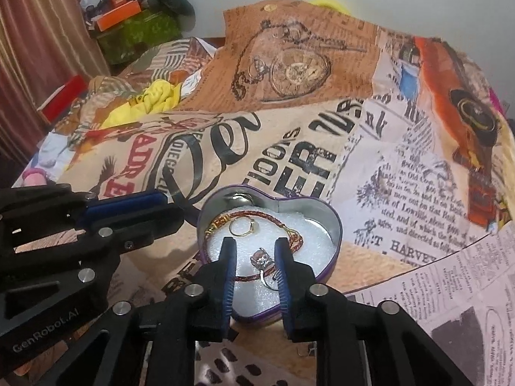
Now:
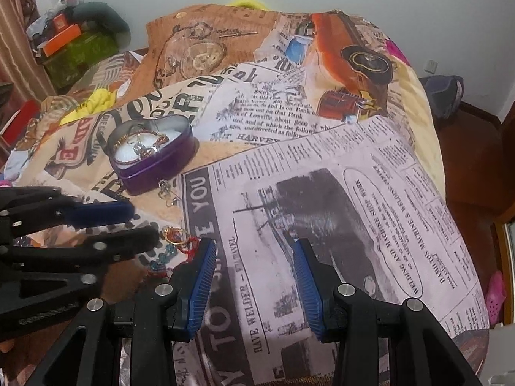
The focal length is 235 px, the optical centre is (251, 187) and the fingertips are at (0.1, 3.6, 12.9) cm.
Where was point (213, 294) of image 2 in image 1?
out of view
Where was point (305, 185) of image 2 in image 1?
[454, 332]
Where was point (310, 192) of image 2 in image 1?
[457, 341]
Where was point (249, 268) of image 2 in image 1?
out of view
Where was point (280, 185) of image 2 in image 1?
[434, 333]
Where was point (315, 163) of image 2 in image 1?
[465, 299]
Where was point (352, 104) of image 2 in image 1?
[492, 202]
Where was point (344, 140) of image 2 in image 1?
[487, 262]
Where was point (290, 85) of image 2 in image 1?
[435, 158]
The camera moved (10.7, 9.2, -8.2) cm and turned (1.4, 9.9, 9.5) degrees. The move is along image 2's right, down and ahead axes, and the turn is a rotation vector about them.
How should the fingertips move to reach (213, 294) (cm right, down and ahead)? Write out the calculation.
In image 1: out of view, so can't triangulate
Estimated depth ~ 13.4 cm
Right of the camera ~ -2.4 cm
Down from the camera ~ 6.6 cm
Offset = (right, down, depth) - fingertips = (-2.4, 6.6, 13.4) - (0.1, 3.6, 12.9) = (-2.5, 3.0, 0.5) cm
Between the fingers? no
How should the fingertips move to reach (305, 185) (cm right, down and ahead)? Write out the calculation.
In image 1: (454, 332)
Lens distortion: too large to triangulate
Estimated depth ~ 20.9 cm
Right of the camera = (x - centre x) * depth / focal length = (305 - 251) * 20.9 / 235 = 4.8 cm
Down from the camera = (y - centre y) * depth / focal length = (185 - 187) * 20.9 / 235 = -0.2 cm
Offset = (right, down, depth) - fingertips = (4.8, -0.2, 20.9) - (0.1, 3.6, 12.9) = (4.7, -3.8, 8.0) cm
Between the fingers? no
